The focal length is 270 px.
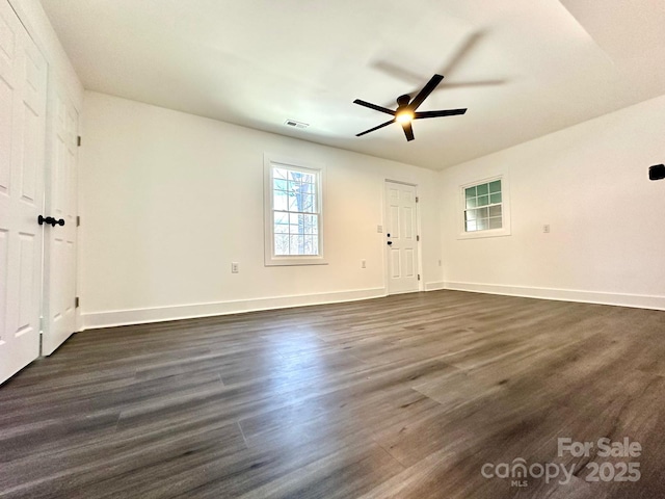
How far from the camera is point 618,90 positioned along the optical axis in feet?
10.1

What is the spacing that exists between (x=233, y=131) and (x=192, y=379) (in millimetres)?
3188

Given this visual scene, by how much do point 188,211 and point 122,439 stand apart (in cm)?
275

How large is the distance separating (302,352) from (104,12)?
2931 millimetres

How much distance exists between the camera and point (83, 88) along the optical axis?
2.86 meters

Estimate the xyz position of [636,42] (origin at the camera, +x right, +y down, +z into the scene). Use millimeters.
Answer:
(2580, -1760, 2295)

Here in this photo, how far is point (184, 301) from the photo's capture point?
3.26 m

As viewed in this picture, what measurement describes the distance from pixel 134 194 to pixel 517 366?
3932 millimetres

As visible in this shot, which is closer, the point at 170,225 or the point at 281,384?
the point at 281,384

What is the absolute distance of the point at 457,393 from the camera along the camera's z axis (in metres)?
1.38

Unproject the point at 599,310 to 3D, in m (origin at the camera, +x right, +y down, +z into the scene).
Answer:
(3.25, 0.74, 3.30)

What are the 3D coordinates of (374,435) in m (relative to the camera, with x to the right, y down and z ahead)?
(0.17, 0.73, 1.06)

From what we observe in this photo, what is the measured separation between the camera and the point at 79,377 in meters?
1.63

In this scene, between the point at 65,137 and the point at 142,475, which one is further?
the point at 65,137

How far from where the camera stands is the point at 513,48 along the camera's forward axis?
7.79ft

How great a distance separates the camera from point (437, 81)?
93.0 inches

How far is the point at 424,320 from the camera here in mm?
2961

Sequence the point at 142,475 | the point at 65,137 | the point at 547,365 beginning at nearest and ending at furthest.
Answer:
1. the point at 142,475
2. the point at 547,365
3. the point at 65,137

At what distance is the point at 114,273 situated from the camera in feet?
9.68

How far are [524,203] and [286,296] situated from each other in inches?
165

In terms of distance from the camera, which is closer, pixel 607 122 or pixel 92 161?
pixel 92 161

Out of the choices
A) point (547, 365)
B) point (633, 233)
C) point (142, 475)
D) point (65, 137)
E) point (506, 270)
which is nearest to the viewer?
point (142, 475)

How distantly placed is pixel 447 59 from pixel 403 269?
11.6 feet
